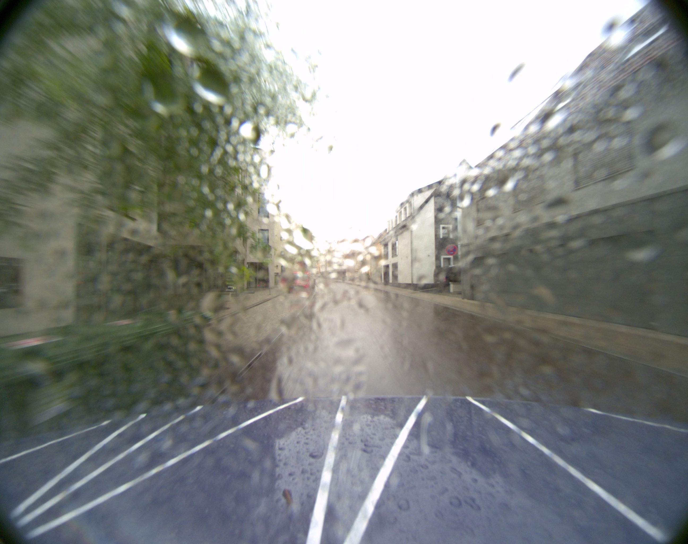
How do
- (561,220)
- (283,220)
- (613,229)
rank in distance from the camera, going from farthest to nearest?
(283,220)
(561,220)
(613,229)

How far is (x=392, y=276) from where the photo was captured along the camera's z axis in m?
27.5

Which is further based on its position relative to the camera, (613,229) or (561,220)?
(561,220)

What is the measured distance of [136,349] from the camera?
7.11 ft

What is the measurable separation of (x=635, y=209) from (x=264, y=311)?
1210cm

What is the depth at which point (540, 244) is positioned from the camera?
8.32 meters

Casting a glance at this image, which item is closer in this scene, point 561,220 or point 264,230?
point 561,220

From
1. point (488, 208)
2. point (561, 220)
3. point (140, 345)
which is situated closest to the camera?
point (140, 345)

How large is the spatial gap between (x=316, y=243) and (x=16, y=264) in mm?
21485

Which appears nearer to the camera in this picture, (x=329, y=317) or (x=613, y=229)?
(x=613, y=229)

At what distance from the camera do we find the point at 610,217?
6258 millimetres

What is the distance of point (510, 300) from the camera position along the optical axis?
32.7 feet

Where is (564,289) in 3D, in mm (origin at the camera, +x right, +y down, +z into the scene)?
(6944, 467, 7661)

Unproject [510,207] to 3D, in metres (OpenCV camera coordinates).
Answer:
(6.69, -2.69, 9.77)

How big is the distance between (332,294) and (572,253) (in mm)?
14824

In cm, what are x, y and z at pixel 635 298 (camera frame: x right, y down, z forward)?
(709, 58, 591)

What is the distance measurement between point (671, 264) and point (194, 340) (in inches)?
359

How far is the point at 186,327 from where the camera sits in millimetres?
2980

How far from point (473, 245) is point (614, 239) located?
6049 millimetres

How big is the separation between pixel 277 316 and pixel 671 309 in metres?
10.7

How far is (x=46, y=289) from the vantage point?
5245 mm

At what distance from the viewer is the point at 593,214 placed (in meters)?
6.73

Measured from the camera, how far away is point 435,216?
68.5 feet
